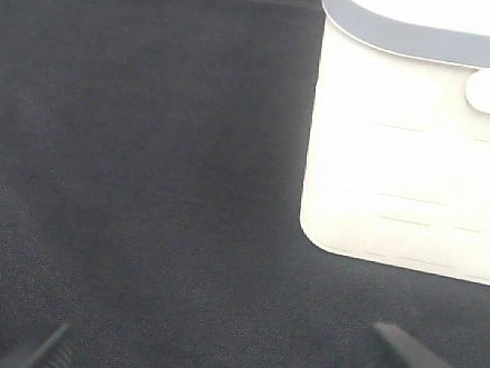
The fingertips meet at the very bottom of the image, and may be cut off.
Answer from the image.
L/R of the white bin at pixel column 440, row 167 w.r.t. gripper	Right
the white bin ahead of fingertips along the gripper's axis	222 mm
